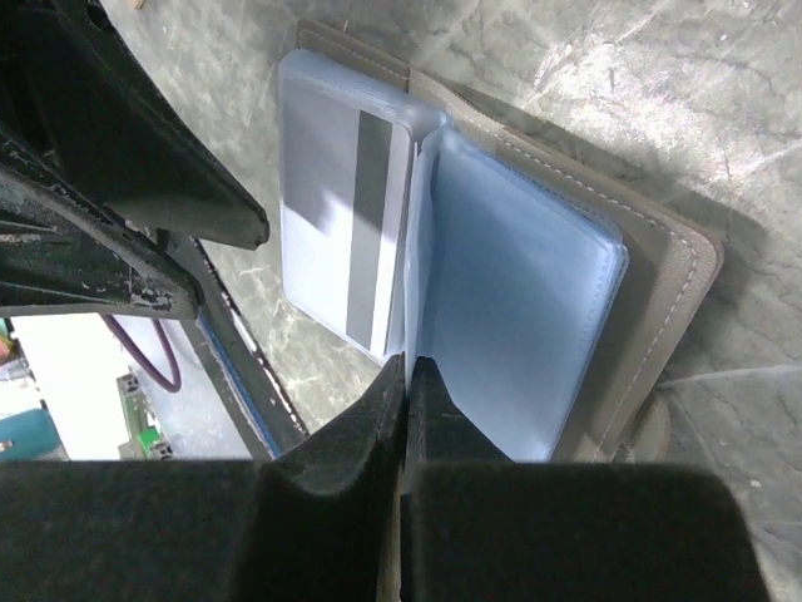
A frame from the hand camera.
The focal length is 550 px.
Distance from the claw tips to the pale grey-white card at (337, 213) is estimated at 6.3 centimeters.
